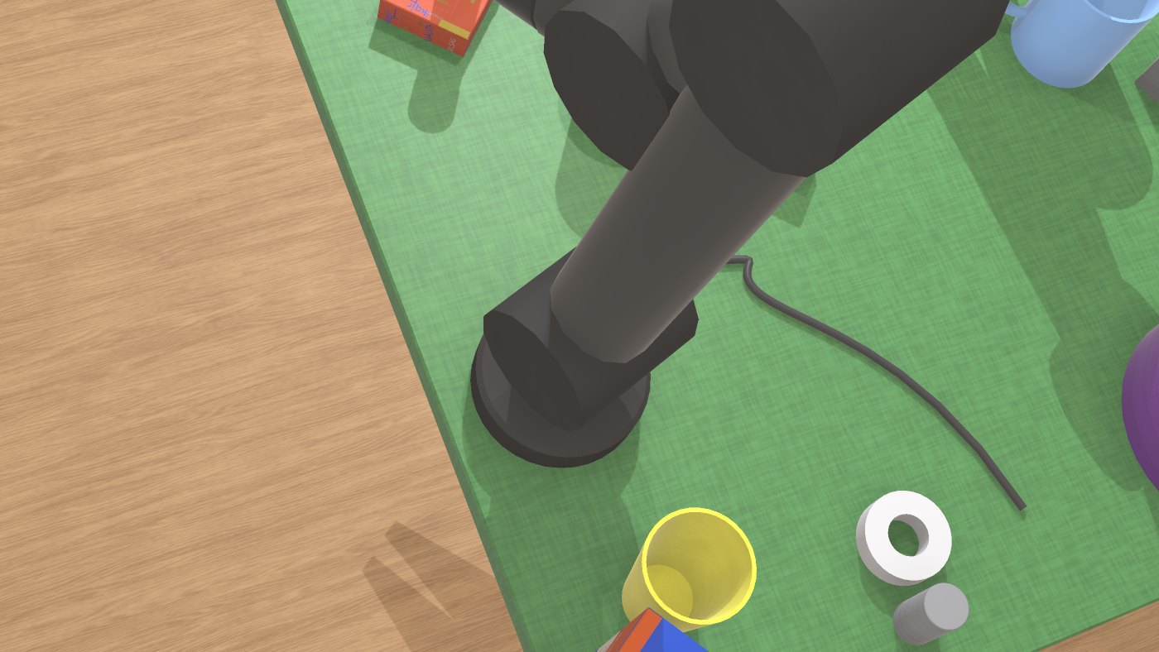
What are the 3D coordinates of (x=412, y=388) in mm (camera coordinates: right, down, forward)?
(-219, 82, 2124)

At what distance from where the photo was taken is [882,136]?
4.385 feet

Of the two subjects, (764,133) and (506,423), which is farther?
(506,423)

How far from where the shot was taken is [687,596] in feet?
3.792

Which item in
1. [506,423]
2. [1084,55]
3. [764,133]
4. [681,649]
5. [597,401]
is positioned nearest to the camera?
[764,133]

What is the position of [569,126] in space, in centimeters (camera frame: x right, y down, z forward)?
(-0.8, -15.8, 128.0)

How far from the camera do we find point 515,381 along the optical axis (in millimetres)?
1101

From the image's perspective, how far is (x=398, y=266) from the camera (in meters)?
1.207

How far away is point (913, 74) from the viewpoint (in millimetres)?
663

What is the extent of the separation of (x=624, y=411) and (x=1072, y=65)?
513 millimetres

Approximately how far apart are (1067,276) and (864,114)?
0.730 meters

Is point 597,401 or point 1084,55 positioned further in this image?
point 1084,55

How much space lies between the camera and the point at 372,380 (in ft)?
6.946

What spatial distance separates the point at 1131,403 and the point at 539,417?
0.481 meters

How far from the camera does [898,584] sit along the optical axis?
1.193m

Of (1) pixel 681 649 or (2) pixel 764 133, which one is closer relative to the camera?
(2) pixel 764 133

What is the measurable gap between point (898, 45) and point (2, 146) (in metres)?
1.731

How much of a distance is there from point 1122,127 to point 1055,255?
0.490 ft

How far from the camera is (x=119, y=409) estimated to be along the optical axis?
203.6 cm

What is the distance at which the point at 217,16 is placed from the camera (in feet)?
7.429

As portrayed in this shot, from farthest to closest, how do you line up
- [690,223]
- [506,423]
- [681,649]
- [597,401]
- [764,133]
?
[506,423] → [597,401] → [681,649] → [690,223] → [764,133]

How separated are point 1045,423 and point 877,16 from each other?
704 millimetres

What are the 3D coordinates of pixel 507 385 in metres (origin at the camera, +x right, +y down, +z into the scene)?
(-0.051, 0.043, 1.153)
